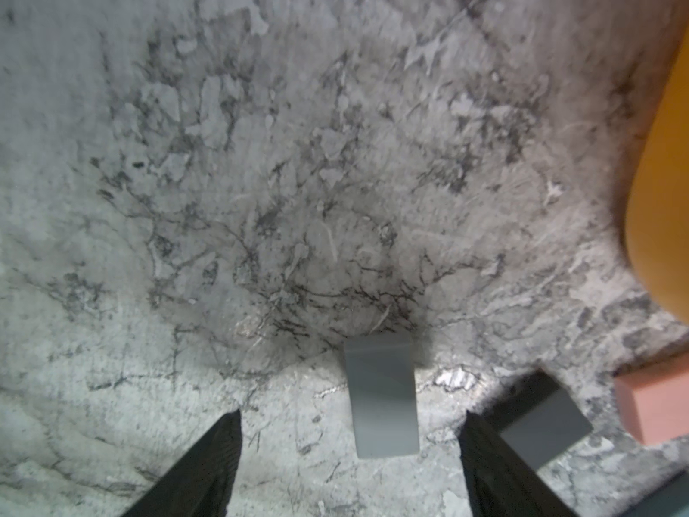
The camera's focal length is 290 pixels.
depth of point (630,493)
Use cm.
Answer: 12.5 cm.
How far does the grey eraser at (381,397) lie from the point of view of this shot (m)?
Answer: 0.101 m.
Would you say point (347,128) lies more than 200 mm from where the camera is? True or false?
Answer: False.
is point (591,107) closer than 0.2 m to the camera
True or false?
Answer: True.
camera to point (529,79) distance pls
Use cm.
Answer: 9.2 cm.
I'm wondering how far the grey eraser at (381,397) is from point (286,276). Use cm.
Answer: 5.3 cm.
